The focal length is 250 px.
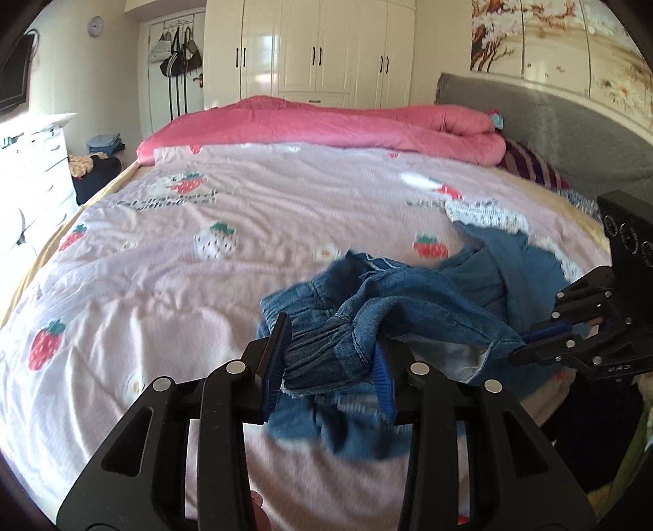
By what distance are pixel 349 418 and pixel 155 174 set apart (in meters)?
0.73

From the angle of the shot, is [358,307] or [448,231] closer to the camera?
[358,307]

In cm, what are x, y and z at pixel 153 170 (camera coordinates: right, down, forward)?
(-52.8, -27.7, 60.0)

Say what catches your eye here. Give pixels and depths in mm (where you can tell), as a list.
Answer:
- rolled pink duvet (326, 126): 723 mm
- grey headboard (551, 135)
- pink strawberry-print sheet (204, 229): 329 mm

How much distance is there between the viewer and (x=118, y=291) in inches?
8.61

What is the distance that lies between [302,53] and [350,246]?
107.71 inches

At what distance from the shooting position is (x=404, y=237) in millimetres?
363

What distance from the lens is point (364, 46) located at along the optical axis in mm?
2033

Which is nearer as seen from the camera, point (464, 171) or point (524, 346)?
point (524, 346)

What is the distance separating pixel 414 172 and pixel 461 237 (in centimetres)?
29.8

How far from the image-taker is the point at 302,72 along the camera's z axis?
2128 millimetres

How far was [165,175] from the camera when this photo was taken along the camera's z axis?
1.744ft

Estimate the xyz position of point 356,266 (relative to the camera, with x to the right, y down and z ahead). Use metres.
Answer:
(0.021, 0.004, 0.175)

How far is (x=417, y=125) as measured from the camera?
42.31 inches

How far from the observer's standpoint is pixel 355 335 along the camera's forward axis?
4.25 inches

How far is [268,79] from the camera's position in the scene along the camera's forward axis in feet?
6.87

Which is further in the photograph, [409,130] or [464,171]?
[409,130]

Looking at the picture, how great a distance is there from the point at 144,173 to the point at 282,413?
803mm
